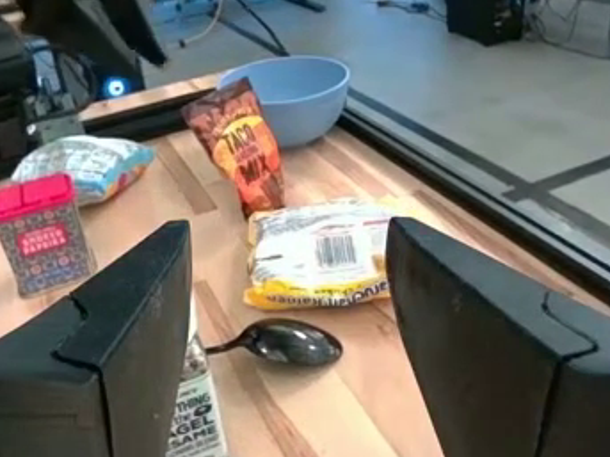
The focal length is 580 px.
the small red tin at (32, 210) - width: 6.0 centimetres
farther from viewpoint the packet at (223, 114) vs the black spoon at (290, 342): the packet
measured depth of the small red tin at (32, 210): 44.6 centimetres
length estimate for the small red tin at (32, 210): 8.8 centimetres
